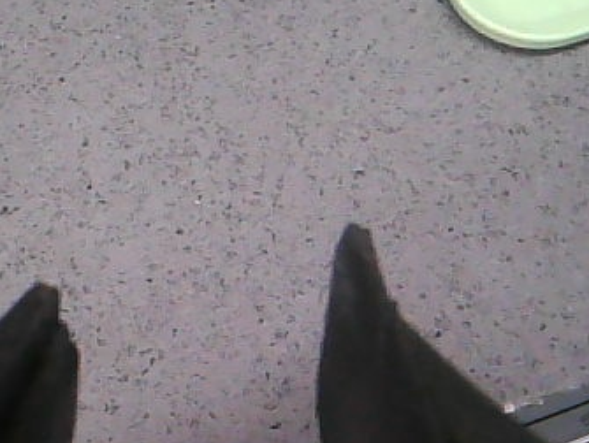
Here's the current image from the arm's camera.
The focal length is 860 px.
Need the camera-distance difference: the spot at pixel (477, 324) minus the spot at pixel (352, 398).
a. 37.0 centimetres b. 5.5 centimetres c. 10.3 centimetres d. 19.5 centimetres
d.
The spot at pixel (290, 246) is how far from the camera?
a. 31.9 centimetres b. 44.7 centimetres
a.
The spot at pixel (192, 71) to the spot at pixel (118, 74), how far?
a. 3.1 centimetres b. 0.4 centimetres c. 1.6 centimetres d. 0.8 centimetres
a.
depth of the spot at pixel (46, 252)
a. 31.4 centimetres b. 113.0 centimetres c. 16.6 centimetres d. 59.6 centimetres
a.
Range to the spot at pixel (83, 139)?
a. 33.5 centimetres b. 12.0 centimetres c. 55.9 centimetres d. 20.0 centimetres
a.
